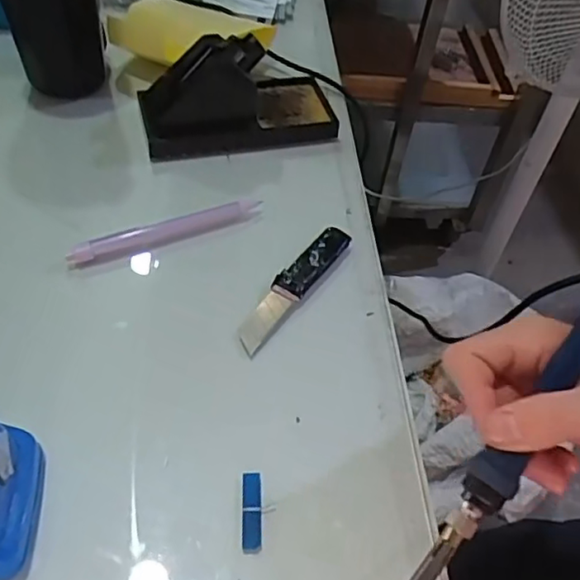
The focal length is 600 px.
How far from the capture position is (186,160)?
1.578 ft

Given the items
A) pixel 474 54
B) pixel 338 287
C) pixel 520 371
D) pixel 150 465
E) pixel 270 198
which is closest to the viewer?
pixel 520 371

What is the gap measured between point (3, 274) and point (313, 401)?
222 millimetres

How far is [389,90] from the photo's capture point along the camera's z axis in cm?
120.2

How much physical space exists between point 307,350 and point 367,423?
5.9 centimetres

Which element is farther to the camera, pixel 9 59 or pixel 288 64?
pixel 288 64

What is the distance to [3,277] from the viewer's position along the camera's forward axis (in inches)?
15.76

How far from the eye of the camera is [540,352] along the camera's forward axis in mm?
280

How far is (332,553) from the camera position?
30.0 centimetres

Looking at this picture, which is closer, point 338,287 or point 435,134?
point 338,287

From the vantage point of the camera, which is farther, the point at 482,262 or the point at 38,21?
the point at 482,262

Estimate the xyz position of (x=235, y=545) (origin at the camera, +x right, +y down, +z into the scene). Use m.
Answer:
(-0.027, 0.125, 0.296)

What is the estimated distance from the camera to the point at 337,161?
1.647ft

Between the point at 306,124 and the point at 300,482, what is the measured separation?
30.6 centimetres

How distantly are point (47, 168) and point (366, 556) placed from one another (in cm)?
35.3

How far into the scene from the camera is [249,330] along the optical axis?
38.0 cm

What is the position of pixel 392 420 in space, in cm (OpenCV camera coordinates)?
(5.9, 7.5, 35.0)

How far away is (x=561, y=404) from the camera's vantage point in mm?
262

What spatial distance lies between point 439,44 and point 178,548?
4.123 feet

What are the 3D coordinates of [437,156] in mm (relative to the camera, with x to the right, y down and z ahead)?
(344, -312, 1409)

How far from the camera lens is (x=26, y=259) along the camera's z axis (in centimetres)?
40.8

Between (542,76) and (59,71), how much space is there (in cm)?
56.4

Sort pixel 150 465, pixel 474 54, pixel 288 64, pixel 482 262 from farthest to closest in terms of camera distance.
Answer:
pixel 482 262 → pixel 474 54 → pixel 288 64 → pixel 150 465
